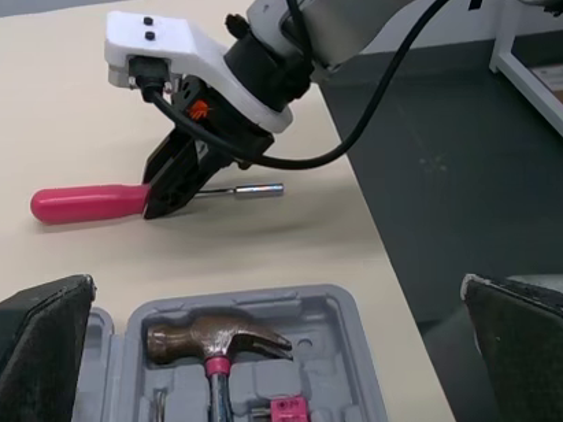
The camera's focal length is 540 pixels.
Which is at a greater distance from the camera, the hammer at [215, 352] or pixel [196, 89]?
In terms of distance to the camera, between the hammer at [215, 352] and pixel [196, 89] the larger belongs to pixel [196, 89].
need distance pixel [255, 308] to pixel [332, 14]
As the crow flies, pixel [255, 308] to pixel [332, 14] is 15.6 centimetres.
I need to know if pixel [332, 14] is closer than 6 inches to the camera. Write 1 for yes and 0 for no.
0
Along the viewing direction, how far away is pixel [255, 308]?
Seen from the camera, pixel [255, 308] lies at a depth of 27.7 centimetres.
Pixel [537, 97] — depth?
From the viewpoint of this photo, pixel [537, 97] is 160.6 centimetres away.
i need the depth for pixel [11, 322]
From the viewpoint of this photo, pixel [11, 322] is 6.8 centimetres away.
